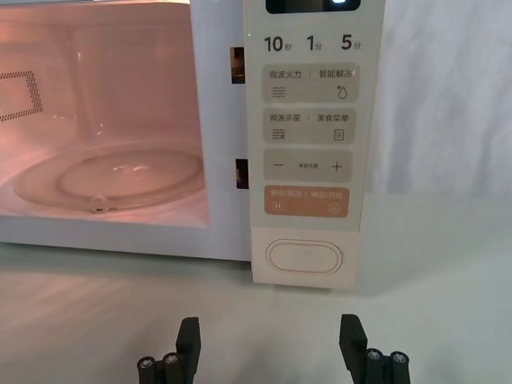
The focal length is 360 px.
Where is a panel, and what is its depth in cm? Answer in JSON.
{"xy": [305, 257], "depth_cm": 26.9}
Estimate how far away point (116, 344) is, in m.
0.248
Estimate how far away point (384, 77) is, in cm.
49.5
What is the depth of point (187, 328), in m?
0.162
